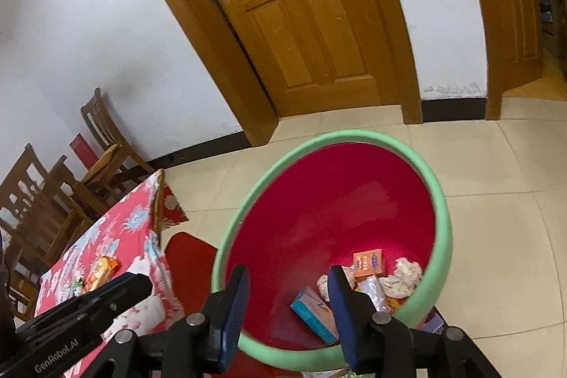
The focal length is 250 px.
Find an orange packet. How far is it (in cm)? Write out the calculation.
Location: (368, 263)
Edges: (364, 250), (369, 276)
Span in the image = sqrt((369 - 364)**2 + (276 - 250)**2) = 26 px
True span ~ 4.2 cm
Depth = focal length * true span / span in the image = 250 * 4.2 / 26 = 40.4 cm
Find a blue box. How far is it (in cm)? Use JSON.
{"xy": [314, 312], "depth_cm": 34.4}
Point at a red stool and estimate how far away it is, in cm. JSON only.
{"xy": [189, 256], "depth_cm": 41.1}
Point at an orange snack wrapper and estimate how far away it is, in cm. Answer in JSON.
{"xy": [102, 270], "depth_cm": 27.5}
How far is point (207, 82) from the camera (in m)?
1.193
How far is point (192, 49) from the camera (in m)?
1.029
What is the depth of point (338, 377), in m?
0.345
